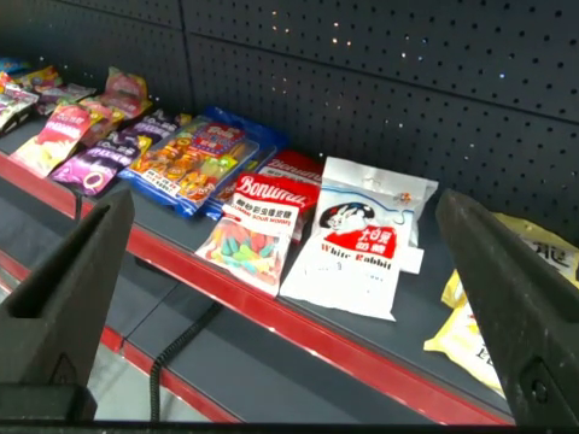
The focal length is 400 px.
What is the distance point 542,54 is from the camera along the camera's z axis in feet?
1.503

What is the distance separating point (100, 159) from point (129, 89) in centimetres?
25.1

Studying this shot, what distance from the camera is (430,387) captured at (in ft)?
1.432

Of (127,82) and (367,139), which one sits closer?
(367,139)

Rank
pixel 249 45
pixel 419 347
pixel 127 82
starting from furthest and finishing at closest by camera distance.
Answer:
pixel 127 82, pixel 249 45, pixel 419 347

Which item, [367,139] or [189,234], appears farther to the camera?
[367,139]

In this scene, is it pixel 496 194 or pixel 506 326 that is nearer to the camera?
pixel 506 326

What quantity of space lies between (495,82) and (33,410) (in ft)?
1.825

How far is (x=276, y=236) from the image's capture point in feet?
1.704

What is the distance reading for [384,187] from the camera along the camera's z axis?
0.566 m

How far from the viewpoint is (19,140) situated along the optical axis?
0.714 metres

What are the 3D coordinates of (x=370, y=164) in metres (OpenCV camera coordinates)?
(0.131, -0.085, 0.657)

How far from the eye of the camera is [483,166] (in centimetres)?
56.9

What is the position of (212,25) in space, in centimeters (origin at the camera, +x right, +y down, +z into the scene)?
(-12.4, -31.0, 63.1)

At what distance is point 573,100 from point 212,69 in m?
0.516

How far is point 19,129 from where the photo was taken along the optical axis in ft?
2.422

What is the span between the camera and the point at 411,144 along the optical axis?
0.599 metres

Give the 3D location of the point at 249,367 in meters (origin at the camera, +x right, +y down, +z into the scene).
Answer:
(-0.085, 0.314, 0.821)

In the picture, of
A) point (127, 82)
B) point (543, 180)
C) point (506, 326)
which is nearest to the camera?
point (506, 326)

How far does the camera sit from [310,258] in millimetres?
500

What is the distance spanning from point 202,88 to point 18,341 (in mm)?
720

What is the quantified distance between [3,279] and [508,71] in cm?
124.5

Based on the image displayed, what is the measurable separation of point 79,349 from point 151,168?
22.08 inches
